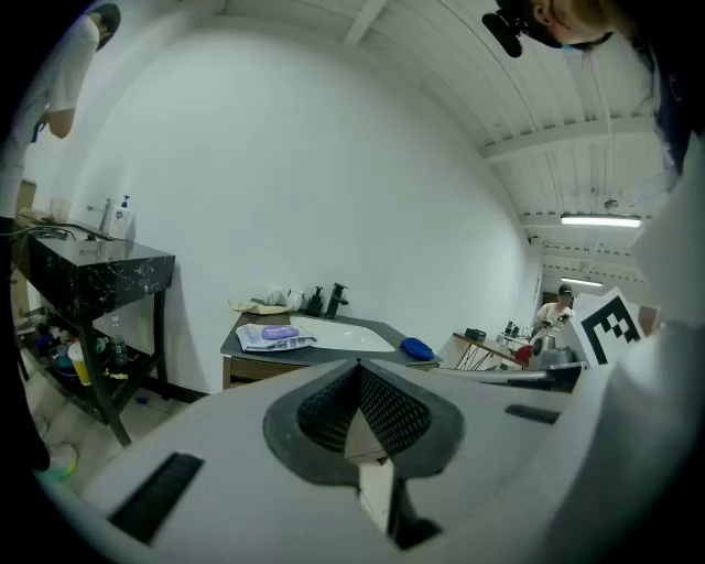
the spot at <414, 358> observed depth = 24 inches
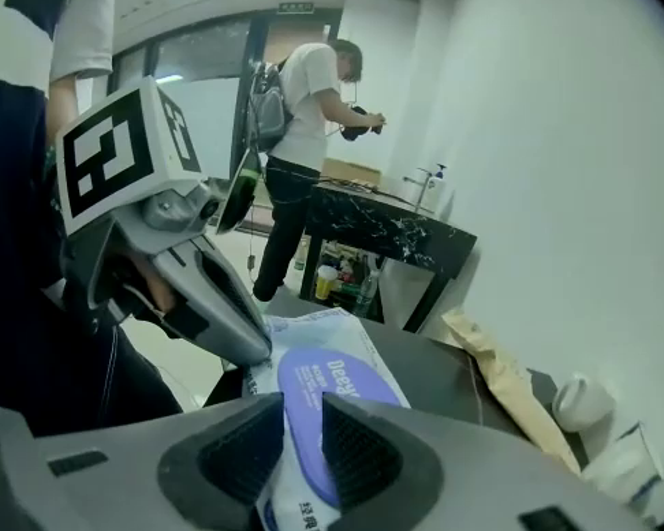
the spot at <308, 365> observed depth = 5 inches
